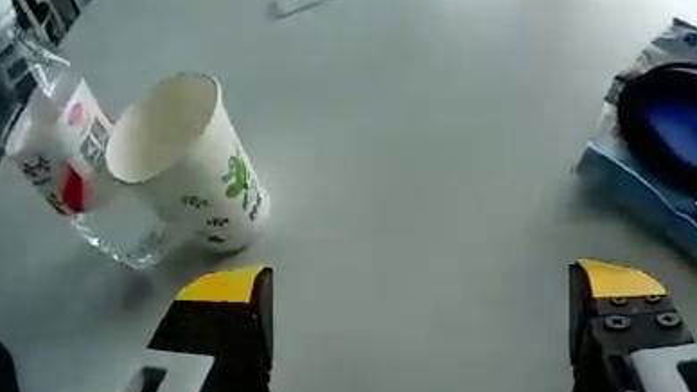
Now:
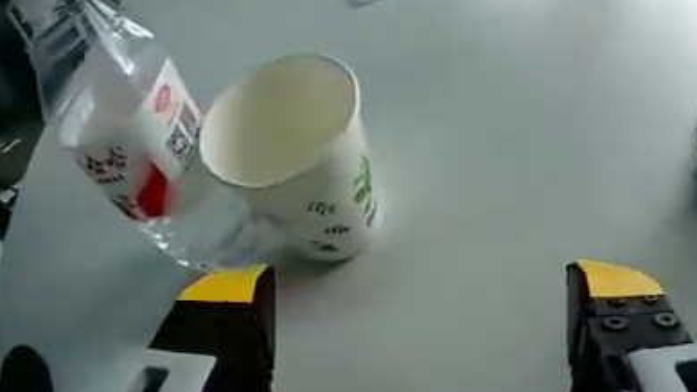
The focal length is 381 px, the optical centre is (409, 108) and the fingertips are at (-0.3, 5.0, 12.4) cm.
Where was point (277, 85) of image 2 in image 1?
[163, 99]
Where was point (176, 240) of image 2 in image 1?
[104, 236]
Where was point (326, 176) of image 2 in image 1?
[192, 173]
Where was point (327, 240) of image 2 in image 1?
[212, 231]
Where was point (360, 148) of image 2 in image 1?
[228, 149]
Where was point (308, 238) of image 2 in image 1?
[196, 230]
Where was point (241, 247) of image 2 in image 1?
[155, 240]
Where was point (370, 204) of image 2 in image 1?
[249, 199]
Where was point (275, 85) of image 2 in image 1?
[162, 99]
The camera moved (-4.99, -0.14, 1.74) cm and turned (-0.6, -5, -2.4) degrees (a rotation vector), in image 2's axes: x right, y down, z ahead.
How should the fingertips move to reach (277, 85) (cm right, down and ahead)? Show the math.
Same point in image 1: (163, 99)
Lens distortion: too large to triangulate
Depth ≈ 17.0 cm
Right of the camera ≈ -6.1 cm
Down from the camera ≈ -1.1 cm
Offset = (right, down, depth) - fingertips = (-6.1, -1.1, 17.0) - (-0.3, 5.0, 12.4) = (-5.8, -6.1, 4.6) cm
Between the fingers? no
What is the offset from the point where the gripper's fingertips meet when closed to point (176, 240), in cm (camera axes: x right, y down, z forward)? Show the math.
Same point in image 1: (104, 236)
Lens distortion: too large to triangulate
Depth ≈ 14.1 cm
Right of the camera ≈ -10.5 cm
Down from the camera ≈ 5.9 cm
Offset = (right, down, depth) - fingertips = (-10.5, 5.9, 14.1) - (-0.3, 5.0, 12.4) = (-10.2, 0.9, 1.7) cm
Between the fingers? no
